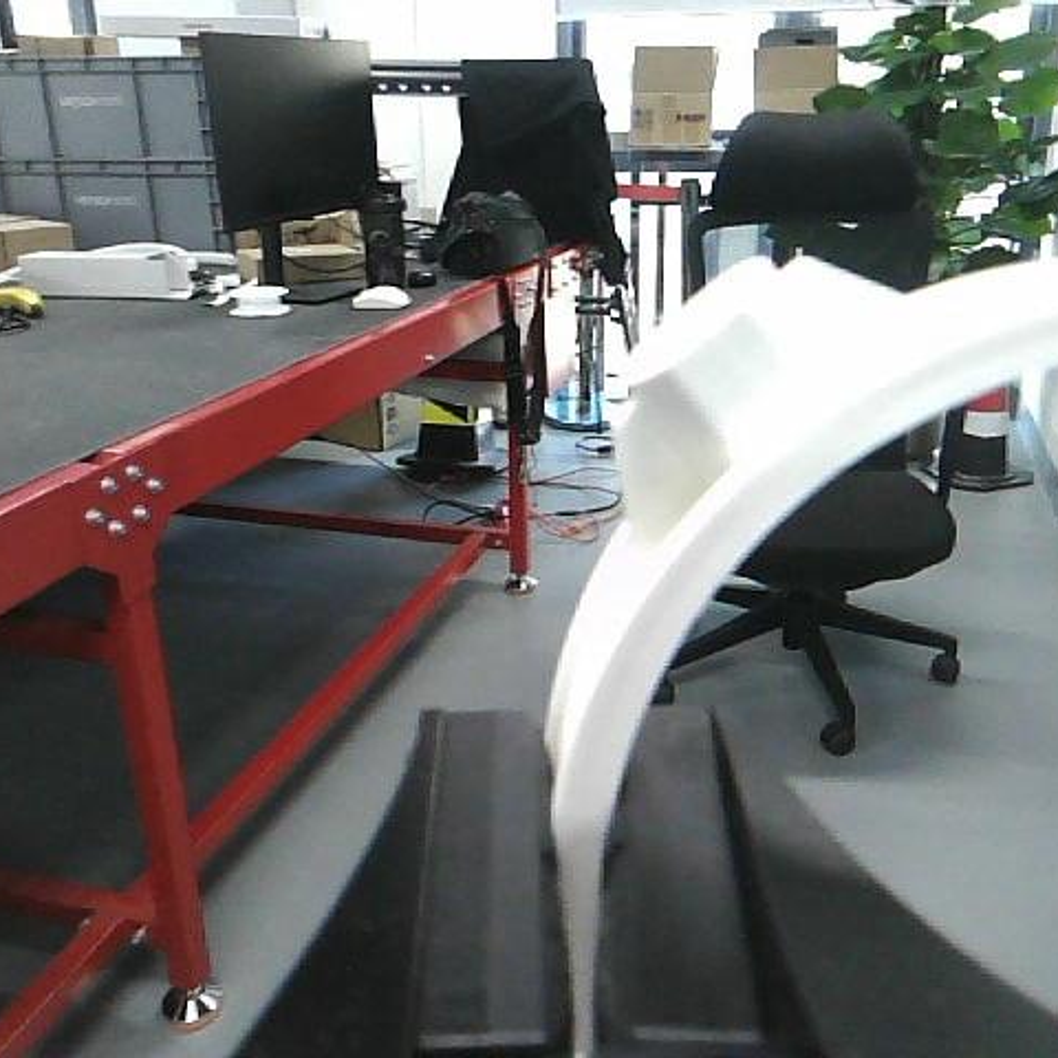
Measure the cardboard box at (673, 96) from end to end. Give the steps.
True size ≈ 23.4 cm
Endpoints: (633, 96), (710, 96)
Size in pixels = 710 - 633 = 77 px
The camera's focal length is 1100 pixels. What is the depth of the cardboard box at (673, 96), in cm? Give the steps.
Depth = focal length × true size / size in pixels = 1100 × 23.4 / 77 = 334.3 cm
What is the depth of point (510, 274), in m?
2.274
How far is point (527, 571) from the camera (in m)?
2.567
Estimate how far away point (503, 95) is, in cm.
248.0
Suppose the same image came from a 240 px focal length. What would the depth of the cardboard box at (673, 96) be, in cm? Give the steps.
Depth = focal length × true size / size in pixels = 240 × 23.4 / 77 = 72.9 cm
